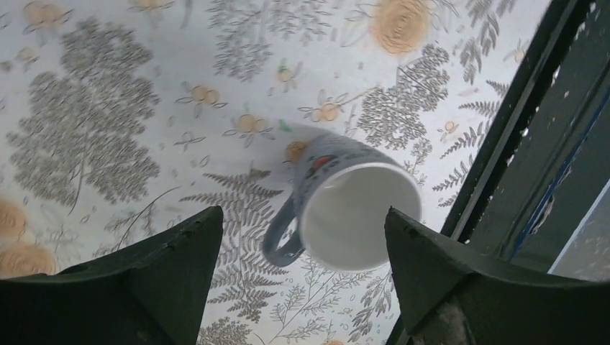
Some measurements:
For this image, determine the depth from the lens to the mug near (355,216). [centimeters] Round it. 20 centimeters
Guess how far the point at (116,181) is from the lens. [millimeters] 219 millimeters
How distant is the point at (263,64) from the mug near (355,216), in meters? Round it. 0.12 meters
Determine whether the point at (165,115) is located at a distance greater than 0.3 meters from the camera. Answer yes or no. no
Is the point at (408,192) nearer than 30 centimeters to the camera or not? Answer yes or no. yes
